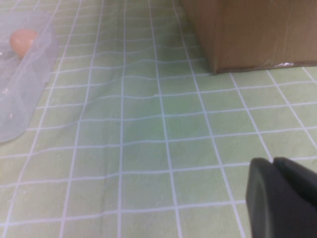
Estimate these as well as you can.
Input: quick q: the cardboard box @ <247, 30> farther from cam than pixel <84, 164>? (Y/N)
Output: Y
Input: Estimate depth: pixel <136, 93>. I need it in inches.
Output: That's 14.9 in.
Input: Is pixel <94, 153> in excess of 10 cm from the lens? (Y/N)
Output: Y
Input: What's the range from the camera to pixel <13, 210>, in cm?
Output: Maybe 26.2 cm.
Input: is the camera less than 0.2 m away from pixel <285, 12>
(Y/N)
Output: N
